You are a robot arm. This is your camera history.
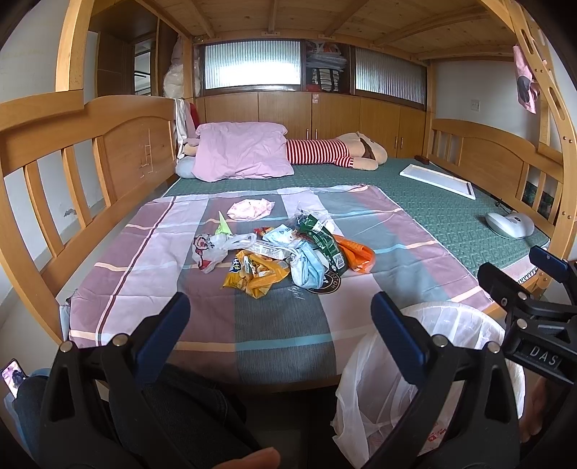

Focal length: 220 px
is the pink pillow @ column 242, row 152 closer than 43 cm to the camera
No
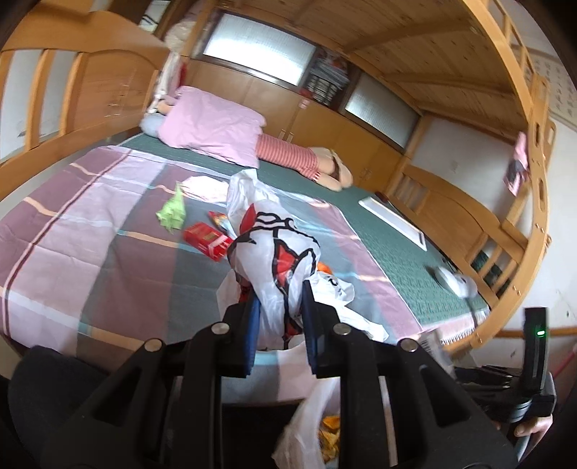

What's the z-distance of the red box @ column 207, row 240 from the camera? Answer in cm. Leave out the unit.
39
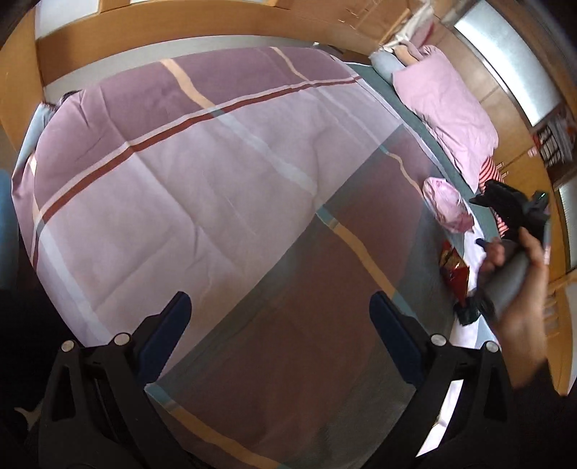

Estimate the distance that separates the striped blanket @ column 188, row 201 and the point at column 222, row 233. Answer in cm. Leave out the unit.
4
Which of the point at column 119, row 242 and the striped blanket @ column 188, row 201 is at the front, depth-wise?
point at column 119, row 242
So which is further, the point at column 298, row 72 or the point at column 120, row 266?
point at column 298, row 72
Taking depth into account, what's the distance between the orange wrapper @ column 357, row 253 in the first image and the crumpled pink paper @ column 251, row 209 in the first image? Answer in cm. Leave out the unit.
33
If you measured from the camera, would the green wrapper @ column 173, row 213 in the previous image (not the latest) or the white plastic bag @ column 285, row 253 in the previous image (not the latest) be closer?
white plastic bag
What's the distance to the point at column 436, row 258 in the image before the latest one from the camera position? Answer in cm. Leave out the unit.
105
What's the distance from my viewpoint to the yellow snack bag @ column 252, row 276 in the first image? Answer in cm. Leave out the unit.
40
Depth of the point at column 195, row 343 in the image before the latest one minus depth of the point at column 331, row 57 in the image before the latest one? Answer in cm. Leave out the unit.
-130
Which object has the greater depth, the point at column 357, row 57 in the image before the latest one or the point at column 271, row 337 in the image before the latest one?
point at column 357, row 57 in the image before the latest one
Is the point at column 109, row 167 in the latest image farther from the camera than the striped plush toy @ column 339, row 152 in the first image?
No
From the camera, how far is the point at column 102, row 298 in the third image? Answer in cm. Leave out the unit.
11
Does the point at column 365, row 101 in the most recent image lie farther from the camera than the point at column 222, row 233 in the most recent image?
Yes
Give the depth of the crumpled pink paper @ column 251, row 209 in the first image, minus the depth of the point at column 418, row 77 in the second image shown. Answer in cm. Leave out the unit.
-30
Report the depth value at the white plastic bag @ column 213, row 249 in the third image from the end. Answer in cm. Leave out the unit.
44
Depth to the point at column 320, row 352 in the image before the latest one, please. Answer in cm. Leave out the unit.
7
